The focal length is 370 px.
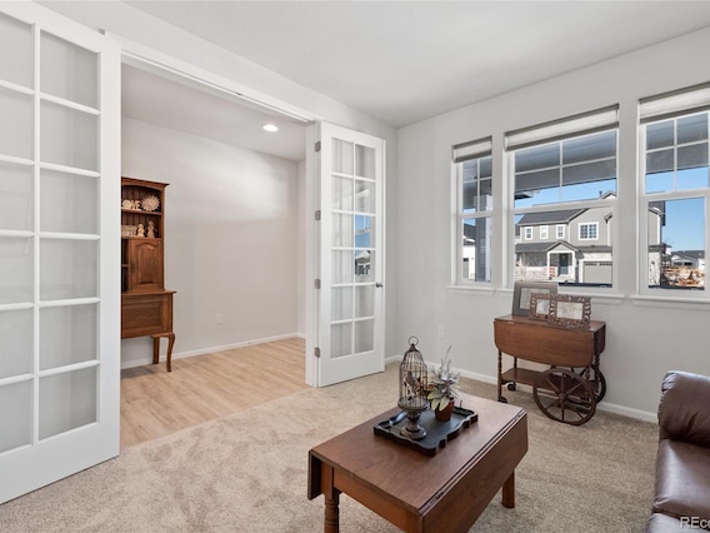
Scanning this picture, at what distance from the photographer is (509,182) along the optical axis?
3.33m

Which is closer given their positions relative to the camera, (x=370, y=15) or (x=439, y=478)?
(x=439, y=478)

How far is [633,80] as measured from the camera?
2.61 metres

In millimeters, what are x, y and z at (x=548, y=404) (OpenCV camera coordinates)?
(1485, 1060, 2797)

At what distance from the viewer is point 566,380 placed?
2.60 meters

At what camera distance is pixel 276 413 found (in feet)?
8.82

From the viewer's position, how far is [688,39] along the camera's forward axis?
94.2 inches

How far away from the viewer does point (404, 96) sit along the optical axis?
3.36 m

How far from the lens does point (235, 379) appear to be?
3.48m

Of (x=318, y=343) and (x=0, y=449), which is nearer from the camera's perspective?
(x=0, y=449)

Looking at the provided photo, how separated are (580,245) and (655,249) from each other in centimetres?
48

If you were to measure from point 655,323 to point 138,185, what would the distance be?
15.1ft

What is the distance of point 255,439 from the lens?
229 centimetres

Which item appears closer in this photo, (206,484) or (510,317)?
(206,484)

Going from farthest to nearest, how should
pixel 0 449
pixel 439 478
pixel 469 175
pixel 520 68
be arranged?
pixel 469 175 > pixel 520 68 > pixel 0 449 > pixel 439 478

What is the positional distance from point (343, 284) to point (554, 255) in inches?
73.1

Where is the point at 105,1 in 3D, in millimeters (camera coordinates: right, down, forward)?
(-1407, -1494, 2101)

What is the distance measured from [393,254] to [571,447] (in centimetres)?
244

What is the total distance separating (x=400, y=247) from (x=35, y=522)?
3406 mm

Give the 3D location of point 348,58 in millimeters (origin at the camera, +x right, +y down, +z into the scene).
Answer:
(-49, -1554, 2743)

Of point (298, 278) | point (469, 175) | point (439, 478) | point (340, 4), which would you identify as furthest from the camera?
point (298, 278)

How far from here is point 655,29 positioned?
2.35 meters

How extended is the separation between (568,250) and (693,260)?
77 cm
